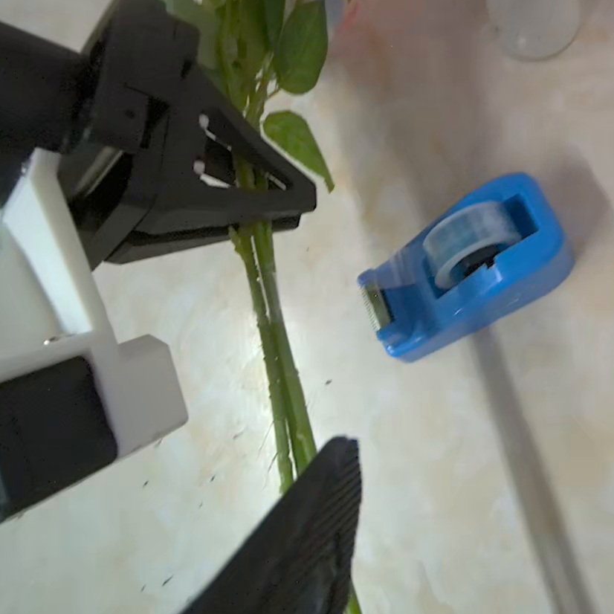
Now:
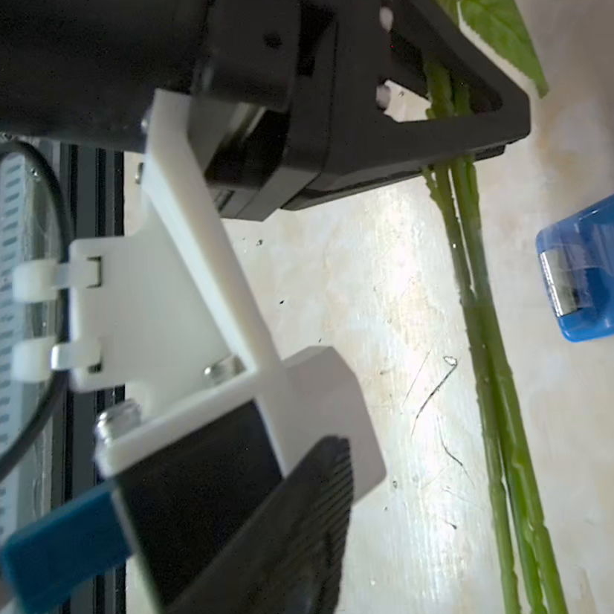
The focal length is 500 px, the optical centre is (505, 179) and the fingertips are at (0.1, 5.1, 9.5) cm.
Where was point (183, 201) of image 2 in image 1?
[49, 216]
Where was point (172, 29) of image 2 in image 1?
[53, 113]
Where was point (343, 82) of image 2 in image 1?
[170, 155]
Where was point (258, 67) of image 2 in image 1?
[119, 127]
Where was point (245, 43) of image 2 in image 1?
[113, 113]
